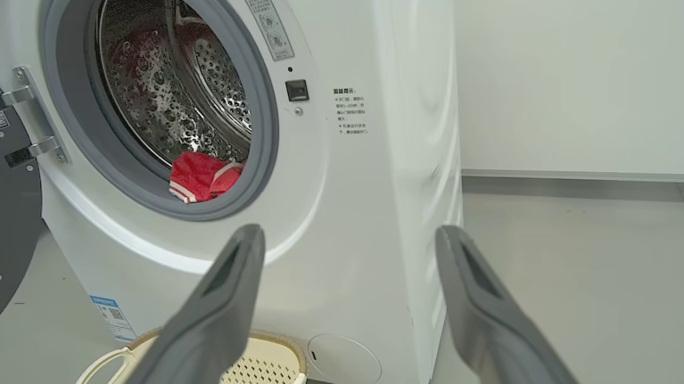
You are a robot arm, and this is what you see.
- extra depth of the surface at (423, 43) over the surface at (257, 55): 89 mm
- the surface at (506, 166) → the wheeled white panel located at (636, 20) length: 354 mm
- estimated depth of the wheeled white panel located at (636, 20): 811 mm
- the surface at (392, 255) or the surface at (451, 182) farther away: the surface at (451, 182)
- the surface at (506, 166) distance to camera: 1021 mm
